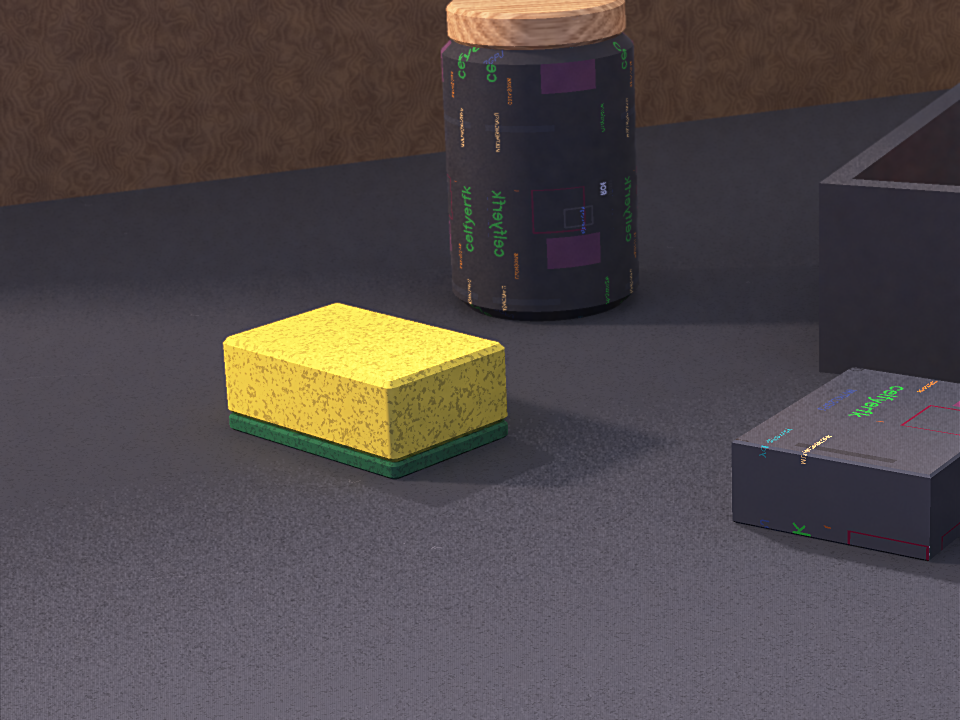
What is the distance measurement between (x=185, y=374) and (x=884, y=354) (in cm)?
27.6

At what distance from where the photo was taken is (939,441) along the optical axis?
74.5 cm

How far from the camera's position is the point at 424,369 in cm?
81.6

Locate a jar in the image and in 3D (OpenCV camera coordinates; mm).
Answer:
[540,157], at (25, -83, 961)

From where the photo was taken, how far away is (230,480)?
2.695 ft

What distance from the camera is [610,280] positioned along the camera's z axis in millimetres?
988

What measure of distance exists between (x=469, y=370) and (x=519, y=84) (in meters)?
0.17

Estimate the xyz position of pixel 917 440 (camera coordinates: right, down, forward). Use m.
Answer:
(0.139, 0.026, 0.747)

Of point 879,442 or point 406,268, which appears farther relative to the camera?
point 406,268

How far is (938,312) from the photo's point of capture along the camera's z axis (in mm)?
879

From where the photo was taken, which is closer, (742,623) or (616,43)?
(742,623)

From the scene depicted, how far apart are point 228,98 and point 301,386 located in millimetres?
452

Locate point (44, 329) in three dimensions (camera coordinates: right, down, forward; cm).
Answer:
(-18.7, -1.3, 100.9)

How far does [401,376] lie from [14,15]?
48.4 cm

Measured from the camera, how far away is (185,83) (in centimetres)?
124.6

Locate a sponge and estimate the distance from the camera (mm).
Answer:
[367,389], 811 mm

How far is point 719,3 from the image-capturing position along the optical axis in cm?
134.4

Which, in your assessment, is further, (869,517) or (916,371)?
(916,371)

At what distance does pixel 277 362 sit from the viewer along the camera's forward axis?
84.3cm
